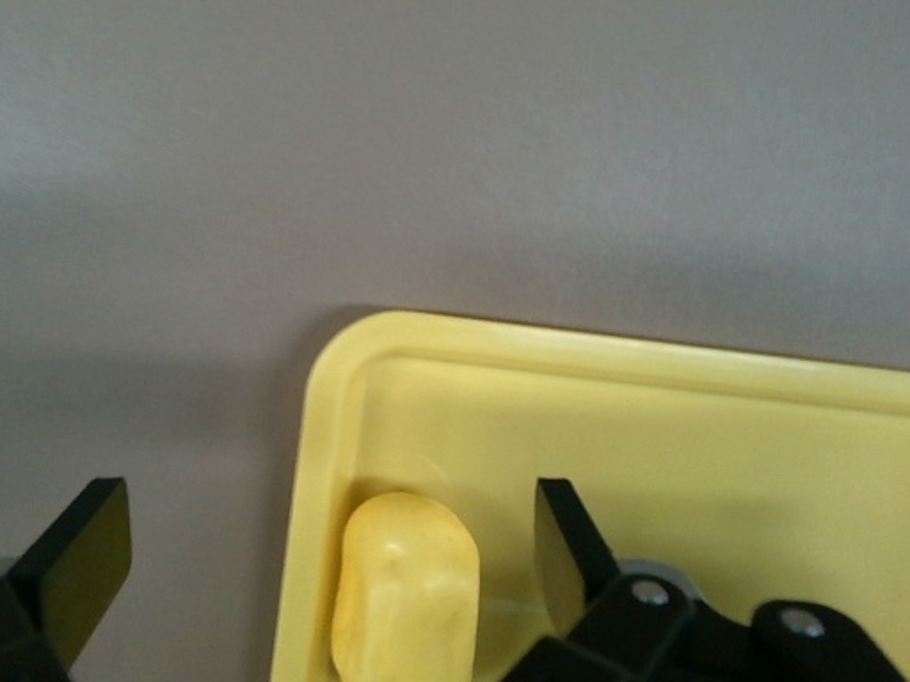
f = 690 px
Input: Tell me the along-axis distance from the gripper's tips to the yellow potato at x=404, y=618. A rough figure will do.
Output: 0.09 m.
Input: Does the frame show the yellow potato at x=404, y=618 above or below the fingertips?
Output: Below.
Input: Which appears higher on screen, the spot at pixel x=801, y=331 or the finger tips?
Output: The spot at pixel x=801, y=331.
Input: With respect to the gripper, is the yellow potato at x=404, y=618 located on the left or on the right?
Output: Right.
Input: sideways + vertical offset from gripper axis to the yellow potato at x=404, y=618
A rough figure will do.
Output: Right: 0.02 m, down: 0.08 m.
